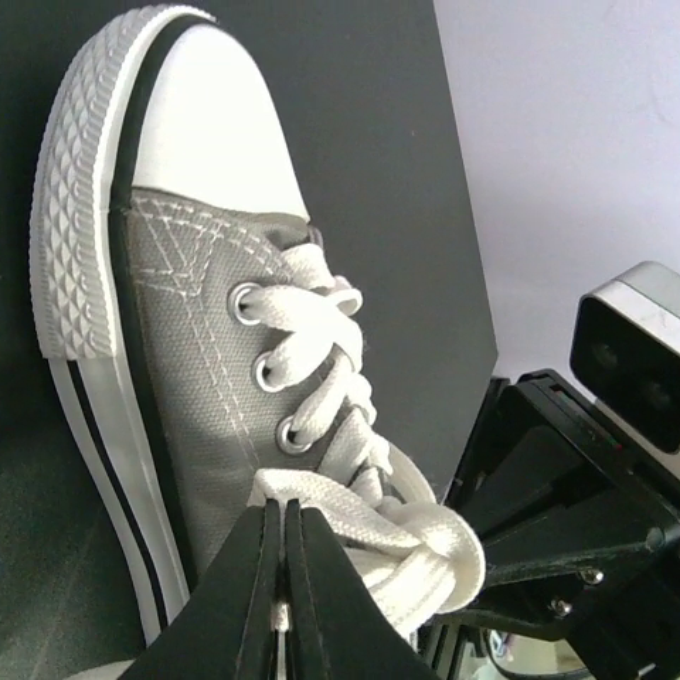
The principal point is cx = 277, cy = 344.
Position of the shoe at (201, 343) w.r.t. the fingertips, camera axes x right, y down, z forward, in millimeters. (-16, -33, 20)
